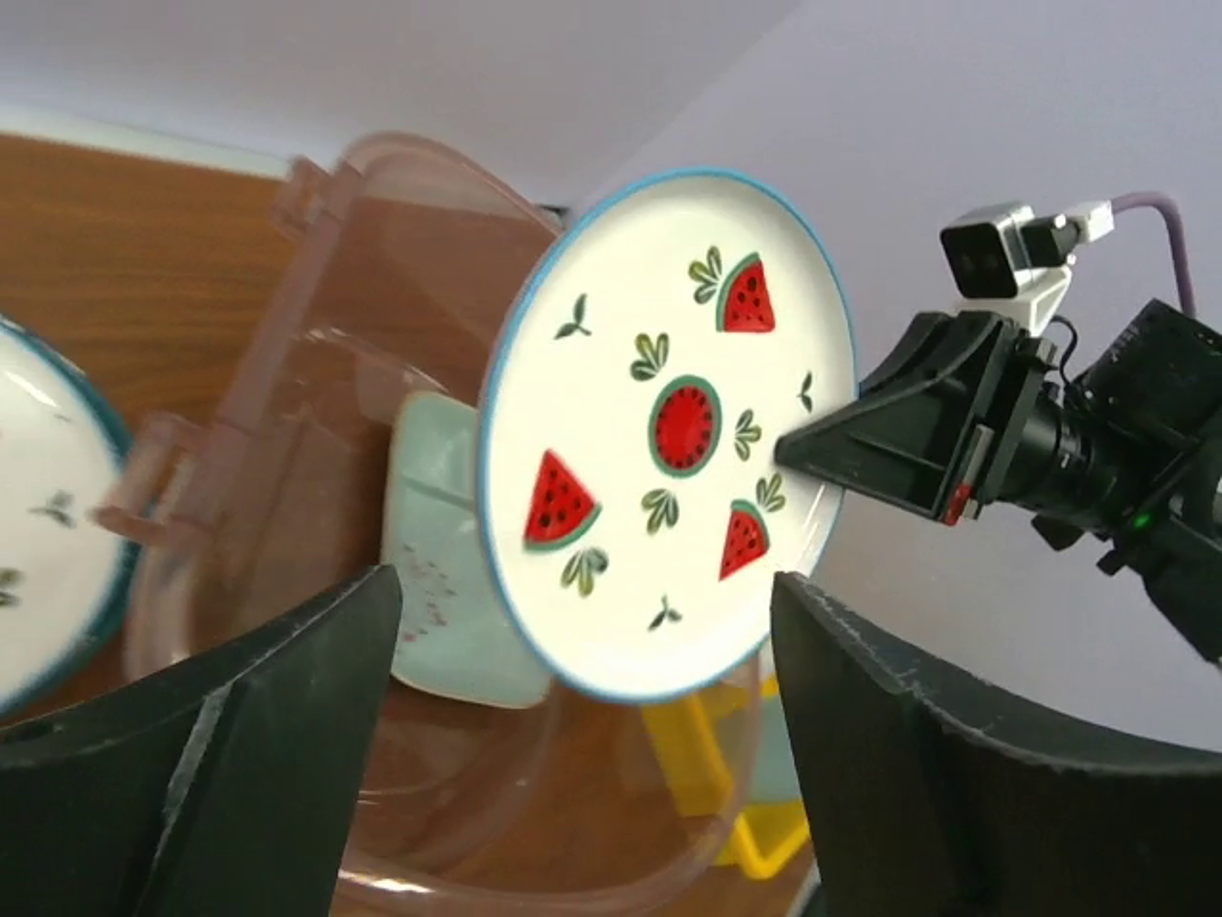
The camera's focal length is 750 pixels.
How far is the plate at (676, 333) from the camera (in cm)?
27.2
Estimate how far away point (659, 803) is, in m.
0.56
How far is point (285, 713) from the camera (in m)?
0.10
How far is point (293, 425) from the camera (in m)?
0.47
